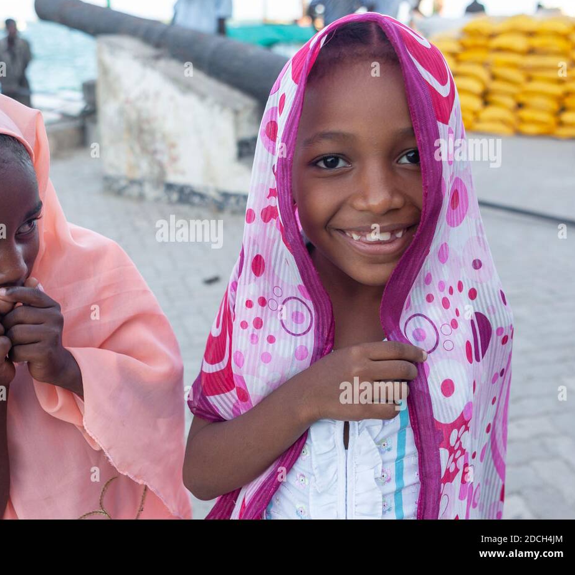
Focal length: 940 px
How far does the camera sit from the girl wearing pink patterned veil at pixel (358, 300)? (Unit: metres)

Its depth is about 0.769 m.

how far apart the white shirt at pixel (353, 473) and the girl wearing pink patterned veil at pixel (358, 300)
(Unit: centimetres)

Just about 14.0 cm.

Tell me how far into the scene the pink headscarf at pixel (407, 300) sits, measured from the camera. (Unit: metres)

Estimated at 0.734 m.

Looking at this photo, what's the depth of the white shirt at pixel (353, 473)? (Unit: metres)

About 0.719 m from the camera.

